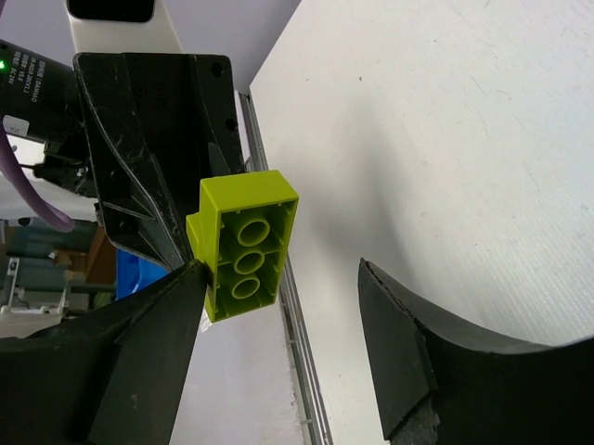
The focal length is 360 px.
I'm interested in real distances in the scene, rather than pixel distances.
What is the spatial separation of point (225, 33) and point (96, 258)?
1.633 m

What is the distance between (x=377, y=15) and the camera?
428 mm

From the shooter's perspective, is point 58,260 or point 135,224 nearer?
point 135,224

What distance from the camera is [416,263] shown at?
0.332 meters

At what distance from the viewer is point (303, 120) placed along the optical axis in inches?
20.58

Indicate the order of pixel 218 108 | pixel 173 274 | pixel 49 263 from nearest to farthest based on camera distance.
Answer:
pixel 173 274 → pixel 218 108 → pixel 49 263

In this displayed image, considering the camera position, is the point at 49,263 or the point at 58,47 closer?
the point at 58,47

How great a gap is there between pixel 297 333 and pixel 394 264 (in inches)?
6.76

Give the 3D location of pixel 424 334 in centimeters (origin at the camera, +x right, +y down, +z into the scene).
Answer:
(2.7, 2.3, 7.8)

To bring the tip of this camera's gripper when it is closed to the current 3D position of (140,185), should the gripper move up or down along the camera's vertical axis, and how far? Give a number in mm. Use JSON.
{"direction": "up", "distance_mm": 36}

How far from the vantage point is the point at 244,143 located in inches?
26.31

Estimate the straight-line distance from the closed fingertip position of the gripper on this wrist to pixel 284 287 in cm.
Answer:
35.4

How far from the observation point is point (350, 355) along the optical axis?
1.244 ft

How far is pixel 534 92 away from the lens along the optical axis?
27.0cm

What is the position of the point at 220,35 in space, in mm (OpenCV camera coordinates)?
(-139, -348, 653)

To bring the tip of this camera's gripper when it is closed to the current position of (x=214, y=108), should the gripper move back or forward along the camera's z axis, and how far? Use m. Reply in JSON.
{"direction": "forward", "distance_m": 0.054}

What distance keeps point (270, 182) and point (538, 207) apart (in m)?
0.217

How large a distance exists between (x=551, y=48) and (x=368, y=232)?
21.4 cm

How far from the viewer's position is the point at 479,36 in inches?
12.39

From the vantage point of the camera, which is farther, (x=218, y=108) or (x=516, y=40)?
(x=516, y=40)

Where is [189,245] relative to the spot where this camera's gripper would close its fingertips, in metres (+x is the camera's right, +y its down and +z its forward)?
(-0.043, -0.009, 0.017)

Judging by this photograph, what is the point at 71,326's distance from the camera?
8.0 cm

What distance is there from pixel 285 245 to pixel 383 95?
0.310 metres

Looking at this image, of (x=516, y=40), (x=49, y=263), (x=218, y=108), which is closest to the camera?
(x=218, y=108)

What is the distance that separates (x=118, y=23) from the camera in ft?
0.627

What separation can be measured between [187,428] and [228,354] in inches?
8.52

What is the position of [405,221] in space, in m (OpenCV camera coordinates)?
(0.104, -0.007, 0.349)
